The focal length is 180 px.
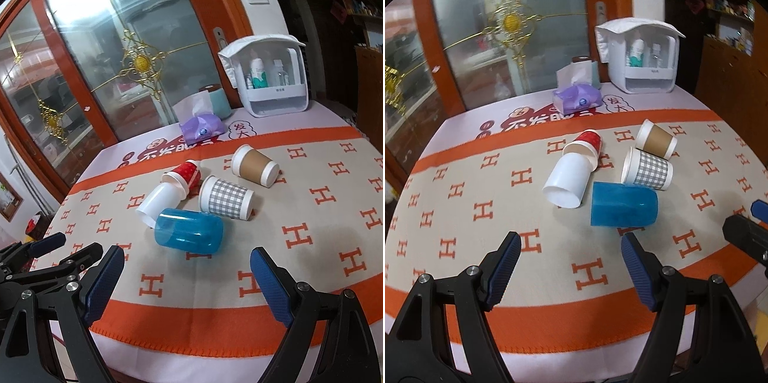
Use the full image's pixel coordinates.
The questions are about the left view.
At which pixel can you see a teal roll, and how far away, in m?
[218, 101], 0.626 m

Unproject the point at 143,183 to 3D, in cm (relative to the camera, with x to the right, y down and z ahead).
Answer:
(-14.2, -2.4, 52.6)

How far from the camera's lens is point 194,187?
0.436m

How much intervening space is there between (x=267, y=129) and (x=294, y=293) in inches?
22.43

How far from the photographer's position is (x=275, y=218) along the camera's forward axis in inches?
12.09

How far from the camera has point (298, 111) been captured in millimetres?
566

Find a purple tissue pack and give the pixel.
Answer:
(203, 128)

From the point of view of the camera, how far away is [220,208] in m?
0.315

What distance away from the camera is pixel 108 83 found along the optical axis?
0.711 metres

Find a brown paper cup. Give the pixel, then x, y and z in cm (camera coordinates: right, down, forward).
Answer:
(256, 167), at (12.9, -5.0, 34.6)

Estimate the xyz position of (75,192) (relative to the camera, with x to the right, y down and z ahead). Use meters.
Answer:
(-0.503, -0.001, 0.675)

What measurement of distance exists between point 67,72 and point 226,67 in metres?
0.774

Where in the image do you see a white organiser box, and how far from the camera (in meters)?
(270, 80), 0.518 meters

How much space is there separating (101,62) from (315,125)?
938 millimetres

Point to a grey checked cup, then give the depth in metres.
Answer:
(226, 197), 0.307 metres

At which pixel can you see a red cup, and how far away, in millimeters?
(183, 174), 394 millimeters

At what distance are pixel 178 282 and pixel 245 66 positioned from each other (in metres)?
0.667

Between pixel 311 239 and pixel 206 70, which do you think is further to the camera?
pixel 206 70

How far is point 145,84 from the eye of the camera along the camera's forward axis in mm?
726

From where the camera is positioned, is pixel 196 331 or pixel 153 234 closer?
pixel 196 331

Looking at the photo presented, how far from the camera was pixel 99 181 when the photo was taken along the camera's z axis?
651 mm

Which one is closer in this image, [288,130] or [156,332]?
[156,332]

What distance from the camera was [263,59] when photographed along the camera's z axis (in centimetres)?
47.3
